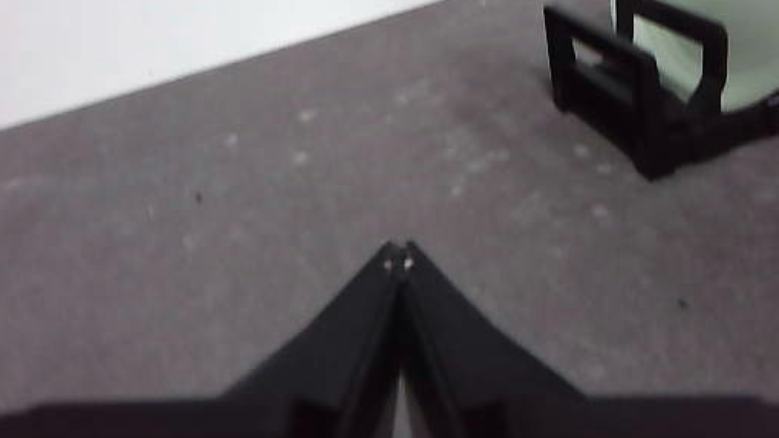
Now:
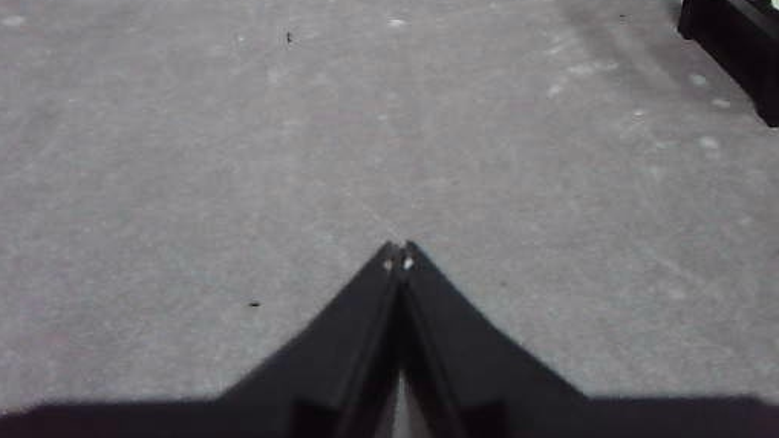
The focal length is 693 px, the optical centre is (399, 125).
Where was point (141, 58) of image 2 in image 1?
[55, 256]
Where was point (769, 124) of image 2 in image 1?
[649, 179]
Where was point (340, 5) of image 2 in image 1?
[244, 152]
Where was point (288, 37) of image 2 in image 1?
[198, 198]
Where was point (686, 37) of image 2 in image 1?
[563, 110]
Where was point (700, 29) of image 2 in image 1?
[572, 102]
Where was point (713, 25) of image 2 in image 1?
[582, 96]
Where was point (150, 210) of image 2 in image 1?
hidden
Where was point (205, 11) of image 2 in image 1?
[113, 190]
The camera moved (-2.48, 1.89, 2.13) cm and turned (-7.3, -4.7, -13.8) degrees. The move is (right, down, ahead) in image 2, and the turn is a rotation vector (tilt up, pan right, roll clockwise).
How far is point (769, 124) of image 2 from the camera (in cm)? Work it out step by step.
Match in image 1: (649, 179)
Lens distortion: small
Corrected for the turn = (649, 179) rotated by (7.3, 4.7, 13.8) degrees = (703, 158)
Parallax in x = 703 − 769 = -66 px
Pixels from centre = 703 − 399 = 304 px
Depth = (focal length × move right − pixels from centre × move ahead) ÷ parallax = (693 × (-2.48) − 304 × 2.13) ÷ (-66) = (-1718.64 − 647.52) ÷ (-66) = -2366.16 ÷ (-66) = 35.9 cm
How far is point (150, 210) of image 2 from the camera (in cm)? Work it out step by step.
Match in image 1: hidden, so can't triangulate
Depth by eye ≈ 32.8 cm
